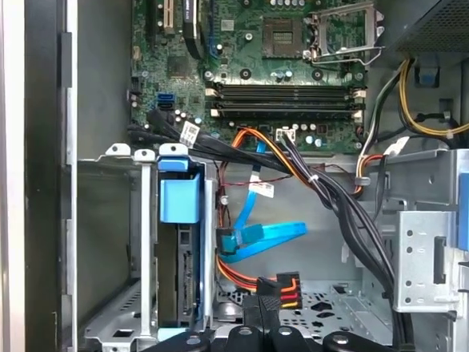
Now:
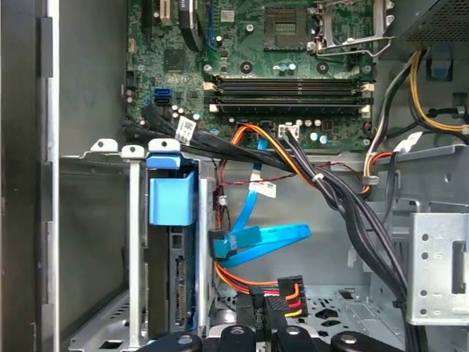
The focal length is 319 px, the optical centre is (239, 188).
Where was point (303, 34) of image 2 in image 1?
[299, 43]
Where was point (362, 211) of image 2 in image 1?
[355, 210]
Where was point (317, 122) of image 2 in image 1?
[312, 126]
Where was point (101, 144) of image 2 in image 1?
[115, 149]
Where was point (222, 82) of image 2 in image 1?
[223, 88]
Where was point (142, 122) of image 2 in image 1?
[147, 125]
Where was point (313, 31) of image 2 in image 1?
[308, 40]
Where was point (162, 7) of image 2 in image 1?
[166, 17]
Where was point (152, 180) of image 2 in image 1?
[162, 181]
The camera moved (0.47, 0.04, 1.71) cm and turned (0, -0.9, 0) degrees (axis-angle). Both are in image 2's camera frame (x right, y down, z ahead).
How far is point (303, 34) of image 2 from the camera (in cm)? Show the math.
In image 1: (299, 43)
Lens distortion: small
Corrected for the turn = (299, 43) rotated by (0, 0.9, 0) degrees = (304, 43)
Parallax in y = 43 - 34 = 9 px, too small to triangulate
Depth ~ 30.8 cm
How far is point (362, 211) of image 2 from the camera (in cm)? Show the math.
In image 1: (355, 210)
Lens distortion: small
Corrected for the turn = (355, 210) rotated by (0, 0.9, 0) degrees = (361, 210)
Parallax in x = 361 - 362 = -1 px, too small to triangulate
Depth ~ 24.0 cm
